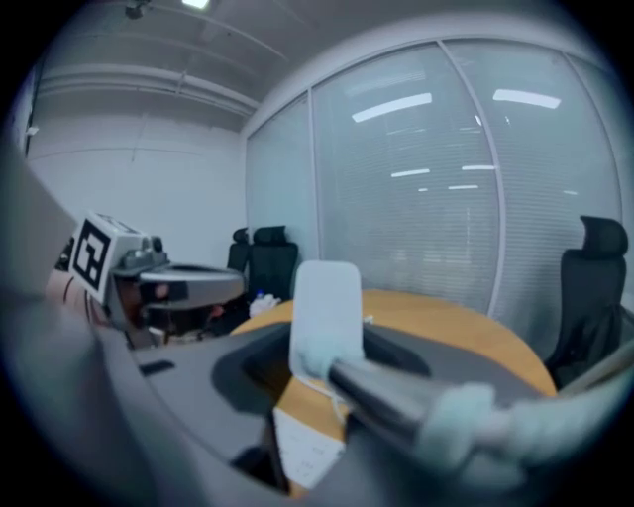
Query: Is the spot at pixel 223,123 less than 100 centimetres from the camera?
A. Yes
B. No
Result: B
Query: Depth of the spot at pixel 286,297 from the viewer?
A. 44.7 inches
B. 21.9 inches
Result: A
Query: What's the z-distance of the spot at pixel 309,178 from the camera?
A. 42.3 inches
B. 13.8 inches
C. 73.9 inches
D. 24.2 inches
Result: A
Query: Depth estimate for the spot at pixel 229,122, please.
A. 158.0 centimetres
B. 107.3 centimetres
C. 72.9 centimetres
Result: A
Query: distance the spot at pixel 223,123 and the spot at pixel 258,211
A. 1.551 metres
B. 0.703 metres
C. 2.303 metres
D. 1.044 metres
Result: A
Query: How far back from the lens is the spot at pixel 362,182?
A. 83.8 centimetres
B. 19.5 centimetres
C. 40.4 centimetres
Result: A
